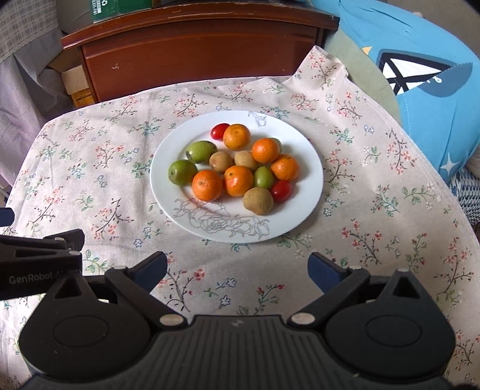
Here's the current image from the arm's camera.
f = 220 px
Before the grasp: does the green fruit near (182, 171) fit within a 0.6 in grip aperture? no
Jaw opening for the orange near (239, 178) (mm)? 29 mm
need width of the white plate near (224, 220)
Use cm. 20.1 cm
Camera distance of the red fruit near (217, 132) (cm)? 27.7 cm
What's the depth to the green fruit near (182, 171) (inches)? 8.9 in
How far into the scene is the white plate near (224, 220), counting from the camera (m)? 0.220 m
